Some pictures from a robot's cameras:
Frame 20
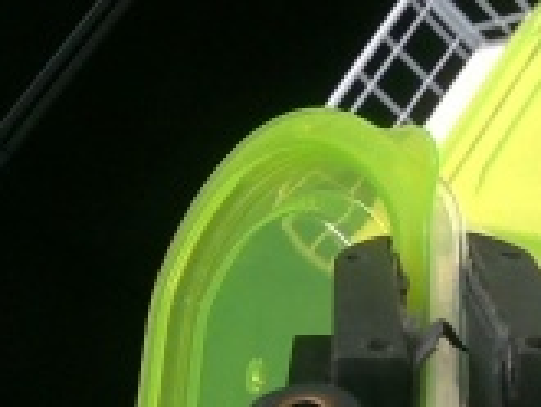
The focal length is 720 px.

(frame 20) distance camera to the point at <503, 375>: 0.079 m
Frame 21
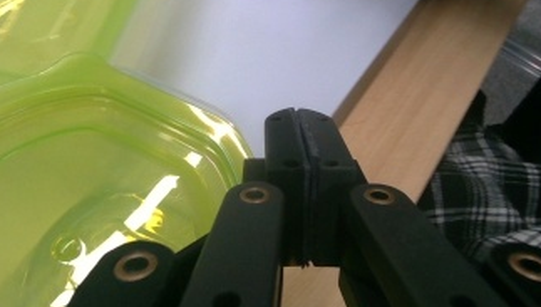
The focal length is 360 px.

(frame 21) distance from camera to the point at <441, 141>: 0.215 m
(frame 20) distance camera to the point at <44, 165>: 1.132 m
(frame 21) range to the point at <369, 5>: 0.235 m
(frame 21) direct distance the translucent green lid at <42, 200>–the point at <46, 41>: 0.092 m
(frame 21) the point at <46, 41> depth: 0.192 m
